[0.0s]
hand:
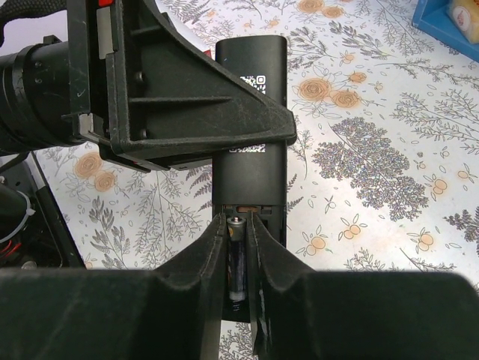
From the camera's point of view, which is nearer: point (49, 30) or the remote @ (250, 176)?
The remote @ (250, 176)
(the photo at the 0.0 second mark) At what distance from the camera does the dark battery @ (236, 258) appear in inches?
5.3 inches
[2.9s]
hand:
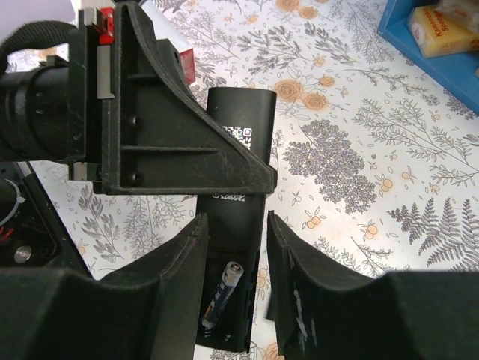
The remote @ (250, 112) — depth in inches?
6.3 inches
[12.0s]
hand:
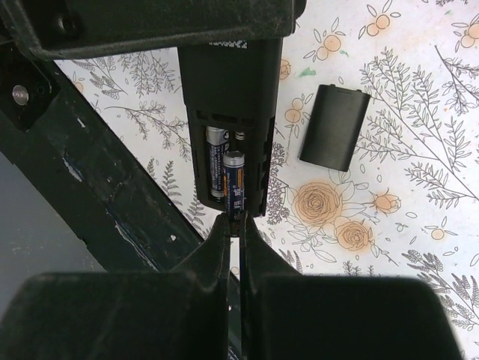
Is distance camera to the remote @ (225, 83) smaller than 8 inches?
Yes
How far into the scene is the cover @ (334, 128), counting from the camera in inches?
9.0 inches
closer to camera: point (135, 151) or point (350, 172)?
Point (350, 172)
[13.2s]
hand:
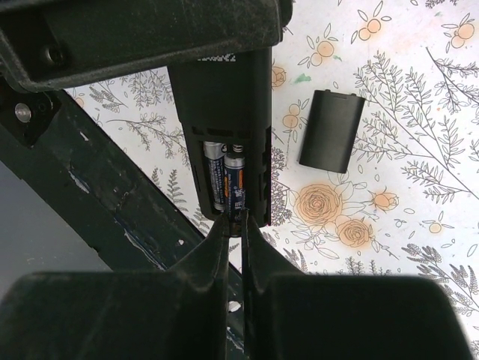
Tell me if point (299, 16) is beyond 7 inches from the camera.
Yes
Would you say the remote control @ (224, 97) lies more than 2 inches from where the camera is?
Yes
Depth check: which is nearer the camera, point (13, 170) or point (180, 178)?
Point (180, 178)
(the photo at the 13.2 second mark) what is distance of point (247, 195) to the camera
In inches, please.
5.5 inches
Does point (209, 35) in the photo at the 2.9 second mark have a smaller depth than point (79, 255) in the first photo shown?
No
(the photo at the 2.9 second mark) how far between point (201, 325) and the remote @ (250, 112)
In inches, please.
4.8 inches
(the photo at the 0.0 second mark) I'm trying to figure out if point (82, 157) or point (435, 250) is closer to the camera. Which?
Point (435, 250)
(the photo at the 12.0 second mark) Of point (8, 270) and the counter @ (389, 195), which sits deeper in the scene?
Point (8, 270)
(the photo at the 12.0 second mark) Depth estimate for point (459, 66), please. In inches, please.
8.1 inches
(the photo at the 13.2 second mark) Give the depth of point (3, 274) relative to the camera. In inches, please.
15.5 inches
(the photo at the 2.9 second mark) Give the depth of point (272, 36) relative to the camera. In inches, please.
17.7 inches
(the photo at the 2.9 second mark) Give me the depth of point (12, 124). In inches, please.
6.5 inches
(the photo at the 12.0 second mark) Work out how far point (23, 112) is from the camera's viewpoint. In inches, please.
11.9 inches
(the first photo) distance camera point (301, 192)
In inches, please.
11.9 inches
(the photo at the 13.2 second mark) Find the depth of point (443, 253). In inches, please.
9.8 inches
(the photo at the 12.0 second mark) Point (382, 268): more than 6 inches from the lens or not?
Yes
